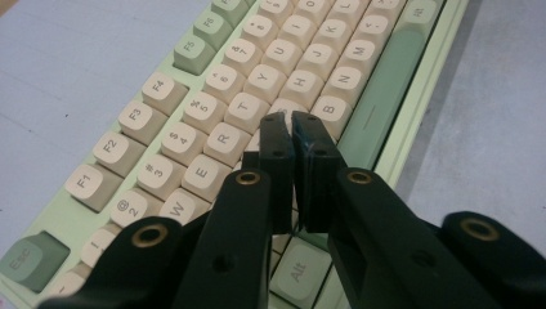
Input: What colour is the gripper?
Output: Black
Input: how far away is point column 210, row 191 from the camera in this shot
I need it in mm. Answer in a sentence.
Output: The distance between the camera and point column 210, row 191 comes out to 122 mm.
Input: How distant is the cream letter keys at column 247, row 108 from point column 162, row 112? I need it in mm. Answer in a sentence.
Output: The real-world distance between point column 162, row 112 and the cream letter keys at column 247, row 108 is approximately 45 mm.
Input: Estimate the distance from the camera to the cream letter keys at column 247, row 108. I need it in mm. Answer in a sentence.
Output: The camera sees the cream letter keys at column 247, row 108 at a depth of 135 mm.
Input: the depth at point column 425, row 26? I need it in mm. Answer in a sentence.
Output: The distance between the lens and point column 425, row 26 is 142 mm.
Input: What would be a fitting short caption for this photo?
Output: Robot gripper over a keyboard
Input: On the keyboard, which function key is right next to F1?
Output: The F2 key is right next to F1.
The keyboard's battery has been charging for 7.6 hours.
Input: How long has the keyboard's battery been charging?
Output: It has been charging for 7.6 hours.
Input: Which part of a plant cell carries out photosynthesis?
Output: The chloroplast
